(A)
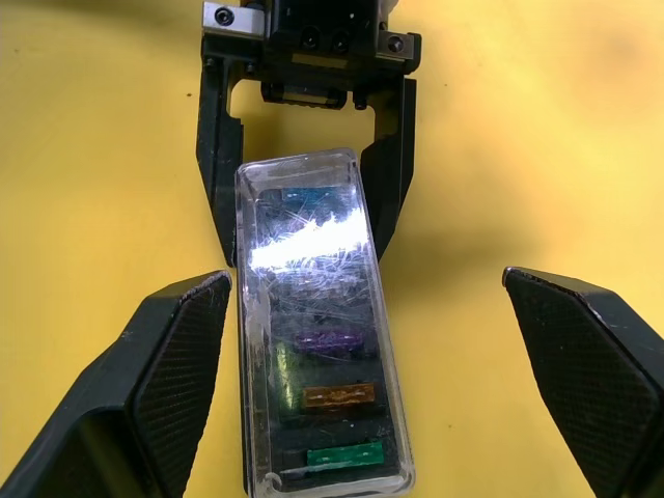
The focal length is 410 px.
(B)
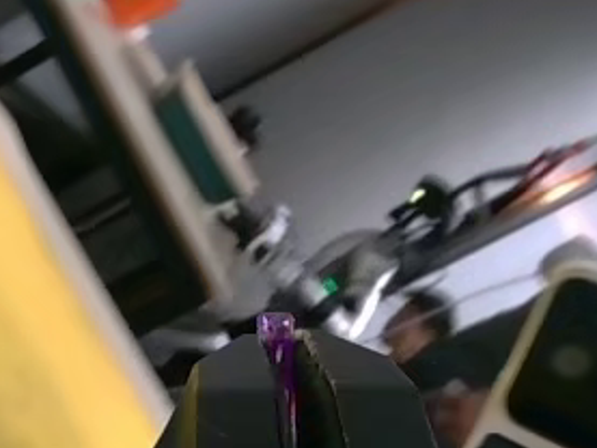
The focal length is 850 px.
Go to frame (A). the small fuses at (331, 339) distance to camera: 11 cm
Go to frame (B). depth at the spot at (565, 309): 23 cm
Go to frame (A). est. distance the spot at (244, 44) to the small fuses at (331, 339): 10 cm
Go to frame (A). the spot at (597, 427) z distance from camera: 7 cm
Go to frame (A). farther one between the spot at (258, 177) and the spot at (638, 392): the spot at (258, 177)
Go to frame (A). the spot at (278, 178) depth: 13 cm
